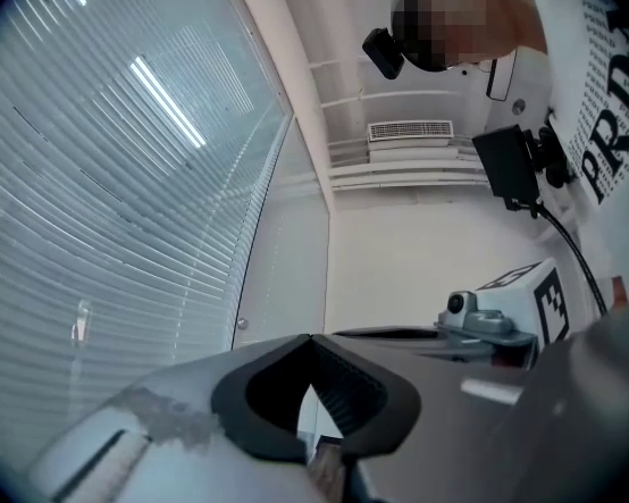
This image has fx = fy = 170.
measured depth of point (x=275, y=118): 71 centimeters
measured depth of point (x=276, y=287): 70 centimeters
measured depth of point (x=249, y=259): 52 centimeters
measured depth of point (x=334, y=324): 167 centimeters
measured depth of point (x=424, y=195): 213 centimeters
